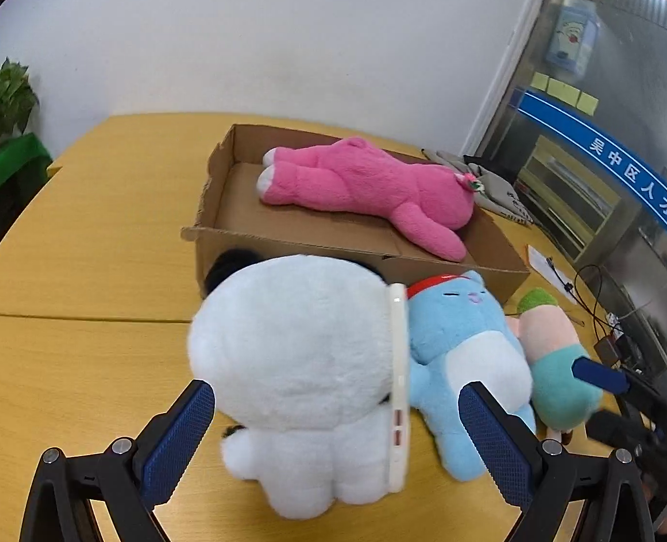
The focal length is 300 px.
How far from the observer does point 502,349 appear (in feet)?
0.736

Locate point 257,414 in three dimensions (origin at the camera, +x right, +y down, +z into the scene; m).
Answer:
(-0.046, 0.085, 0.158)

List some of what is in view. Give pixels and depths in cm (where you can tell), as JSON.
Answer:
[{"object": "pink plush", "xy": [365, 185], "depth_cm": 40.7}, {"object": "blue plush", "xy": [466, 350], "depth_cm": 22.5}, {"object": "white plush", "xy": [292, 350], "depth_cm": 16.2}, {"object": "shallow cardboard box", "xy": [355, 257]}, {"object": "folded grey cloth", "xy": [486, 190]}]

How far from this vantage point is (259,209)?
41.3cm

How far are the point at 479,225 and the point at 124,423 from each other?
0.565 meters

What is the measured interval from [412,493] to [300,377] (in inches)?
6.19

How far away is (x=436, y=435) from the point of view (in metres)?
0.222

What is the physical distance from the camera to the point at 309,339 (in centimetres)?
16.5

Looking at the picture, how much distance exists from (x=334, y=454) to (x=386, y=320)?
93 mm

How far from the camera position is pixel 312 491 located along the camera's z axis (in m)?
0.153

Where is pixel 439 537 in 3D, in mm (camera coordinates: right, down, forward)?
(92, 225, 164)

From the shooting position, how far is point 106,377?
18.9 cm

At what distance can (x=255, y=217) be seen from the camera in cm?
39.7

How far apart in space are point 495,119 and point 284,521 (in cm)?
133.5

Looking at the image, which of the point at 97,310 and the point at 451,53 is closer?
the point at 97,310

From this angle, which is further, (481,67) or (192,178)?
(481,67)

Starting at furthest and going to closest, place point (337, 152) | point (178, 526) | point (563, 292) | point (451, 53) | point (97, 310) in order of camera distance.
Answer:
point (451, 53), point (563, 292), point (337, 152), point (97, 310), point (178, 526)

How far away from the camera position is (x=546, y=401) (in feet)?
0.813
